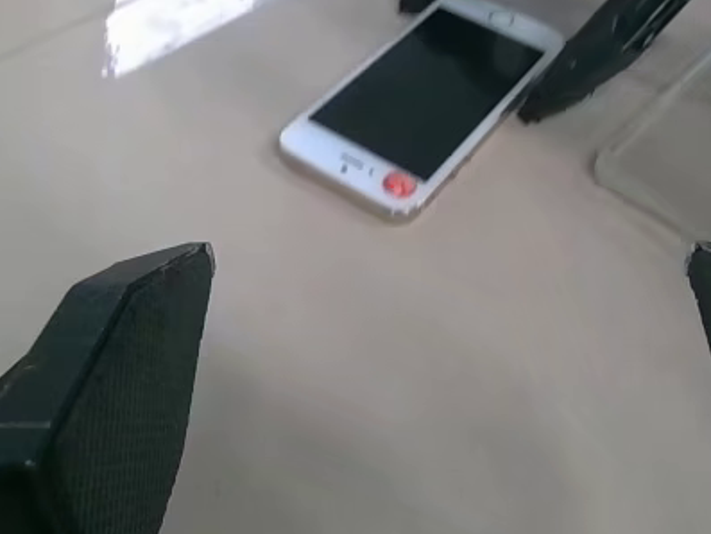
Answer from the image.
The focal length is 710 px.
What's the camera's distance to the spot at pixel [505, 531]?
1) 87 millimetres
2) 156 millimetres
2) 156 millimetres
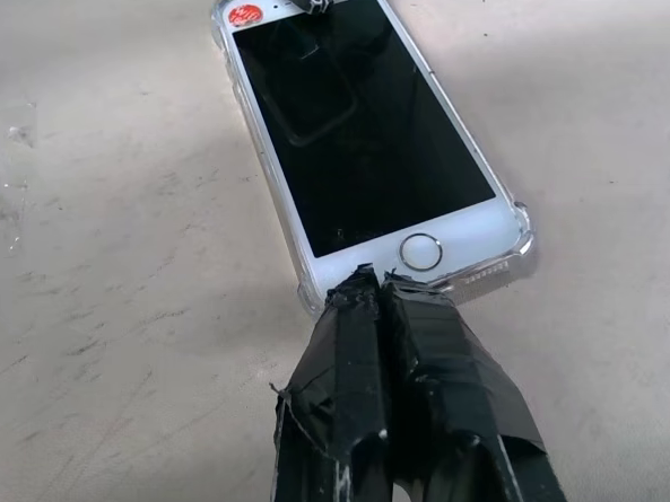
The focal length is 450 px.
What's the camera's distance to the spot at pixel [662, 248]?
1) 181 millimetres
2) 59 millimetres
3) 34 millimetres
4) 104 millimetres
4) 104 millimetres
